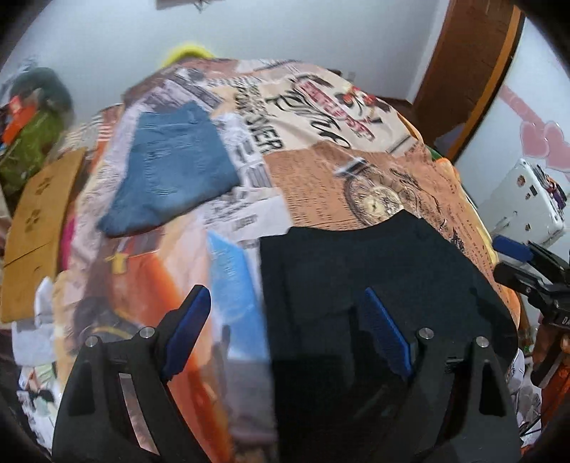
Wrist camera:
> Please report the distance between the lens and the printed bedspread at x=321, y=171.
About 33.3 cm.
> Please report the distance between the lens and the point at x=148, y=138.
About 35.7 cm.
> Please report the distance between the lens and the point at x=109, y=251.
About 25.6 cm.
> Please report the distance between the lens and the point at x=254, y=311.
About 18.8 cm.
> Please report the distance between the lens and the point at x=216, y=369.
About 15.8 cm.
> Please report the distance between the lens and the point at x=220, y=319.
About 18.7 cm.
